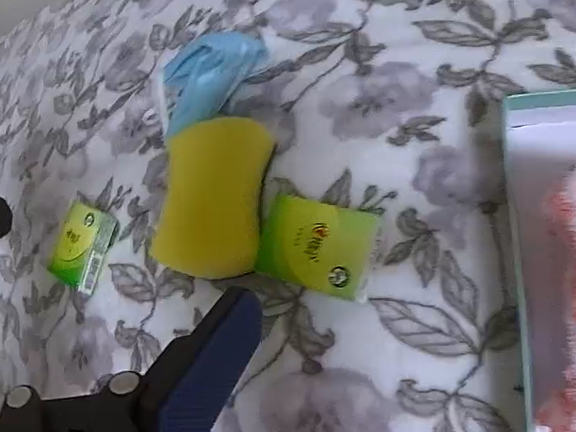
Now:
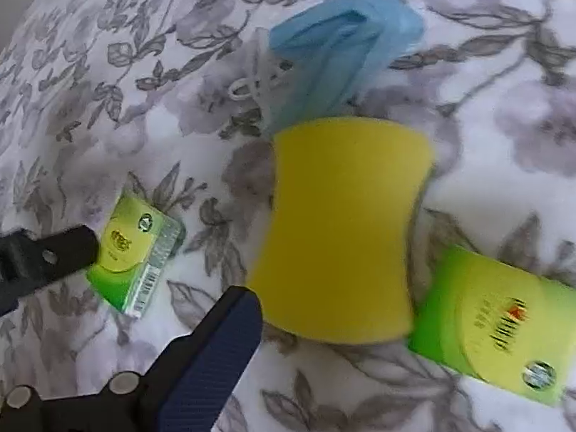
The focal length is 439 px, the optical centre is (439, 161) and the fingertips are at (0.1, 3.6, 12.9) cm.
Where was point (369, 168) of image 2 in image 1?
[224, 154]
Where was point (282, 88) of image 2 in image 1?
[176, 110]
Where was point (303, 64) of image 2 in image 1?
[185, 90]
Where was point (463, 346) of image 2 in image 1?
[288, 262]
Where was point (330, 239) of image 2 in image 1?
[199, 201]
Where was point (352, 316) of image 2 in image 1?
[217, 256]
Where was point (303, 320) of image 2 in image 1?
[186, 265]
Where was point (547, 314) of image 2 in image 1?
[342, 230]
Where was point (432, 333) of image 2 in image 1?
[268, 257]
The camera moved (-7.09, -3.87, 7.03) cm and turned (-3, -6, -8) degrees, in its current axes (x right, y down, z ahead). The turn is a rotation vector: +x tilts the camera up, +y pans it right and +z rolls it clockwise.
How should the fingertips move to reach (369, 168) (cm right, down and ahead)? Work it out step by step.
Match in image 1: (224, 154)
Lens distortion: too large to triangulate
Depth by eye ~ 17.6 cm
Right of the camera = (x - centre x) * depth / focal length = (369 - 439) * 17.6 / 439 = -2.8 cm
Down from the camera = (y - centre y) * depth / focal length = (168 - 161) * 17.6 / 439 = 0.3 cm
From the fingertips = (right, down, depth) - fingertips = (-2.8, 0.3, 17.6) - (0.1, 3.6, 12.9) = (-2.9, -3.3, 4.7) cm
Would the fingertips close on that exact spot? no
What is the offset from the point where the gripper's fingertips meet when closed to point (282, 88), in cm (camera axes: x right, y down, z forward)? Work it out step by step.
Match in image 1: (176, 110)
Lens distortion: too large to triangulate
Depth by eye ~ 24.1 cm
Right of the camera ~ -9.1 cm
Down from the camera ~ -4.2 cm
From the fingertips = (right, down, depth) - fingertips = (-9.1, -4.2, 24.1) - (0.1, 3.6, 12.9) = (-9.2, -7.8, 11.2) cm
Would the fingertips close on that exact spot? no
